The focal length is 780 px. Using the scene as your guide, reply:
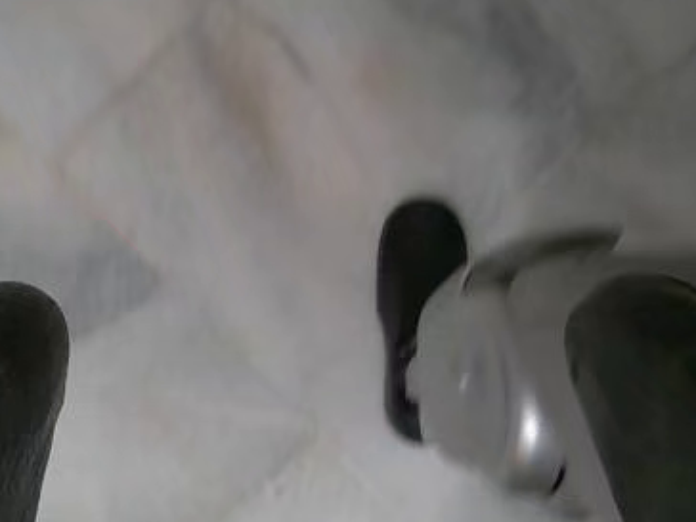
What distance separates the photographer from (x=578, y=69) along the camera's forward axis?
0.577 metres

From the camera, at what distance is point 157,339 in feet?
1.928

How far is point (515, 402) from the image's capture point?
245 millimetres

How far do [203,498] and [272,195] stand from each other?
242 millimetres

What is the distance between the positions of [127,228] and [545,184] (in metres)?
0.311

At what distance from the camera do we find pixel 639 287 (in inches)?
4.03

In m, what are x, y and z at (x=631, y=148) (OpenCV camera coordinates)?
(0.201, -0.080, 0.583)

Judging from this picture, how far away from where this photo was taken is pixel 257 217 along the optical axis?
58.1cm

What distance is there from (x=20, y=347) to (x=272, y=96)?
50.9 cm

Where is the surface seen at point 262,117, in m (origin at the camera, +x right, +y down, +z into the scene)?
(-0.064, -0.106, 0.575)

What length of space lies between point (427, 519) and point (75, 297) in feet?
1.050

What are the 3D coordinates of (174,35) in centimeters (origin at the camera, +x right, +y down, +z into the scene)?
(-12.8, -16.6, 56.7)

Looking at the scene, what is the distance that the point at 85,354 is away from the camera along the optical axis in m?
0.587

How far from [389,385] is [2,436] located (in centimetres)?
52.2

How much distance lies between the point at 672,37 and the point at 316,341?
33.2cm

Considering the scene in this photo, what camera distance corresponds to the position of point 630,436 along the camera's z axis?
0.092 m

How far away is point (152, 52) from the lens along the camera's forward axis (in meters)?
0.567

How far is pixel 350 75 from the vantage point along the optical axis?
574 mm
